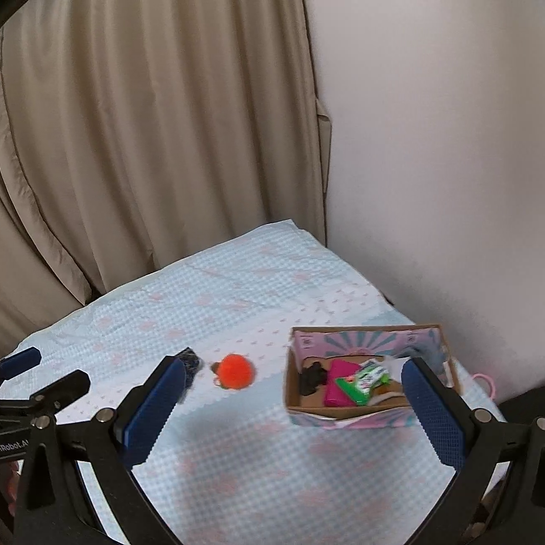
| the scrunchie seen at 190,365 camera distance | 551 millimeters. |
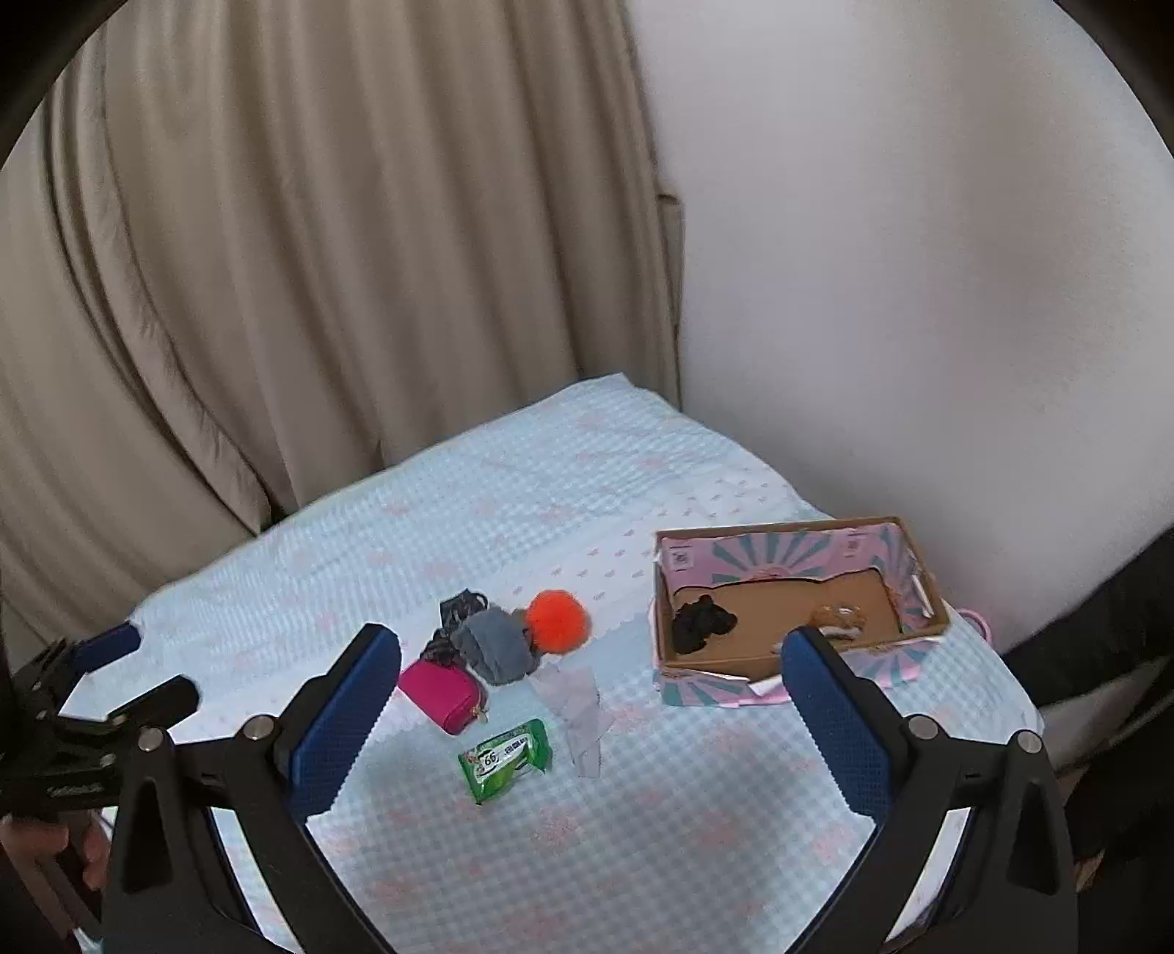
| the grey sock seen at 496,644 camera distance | 480 millimeters. |
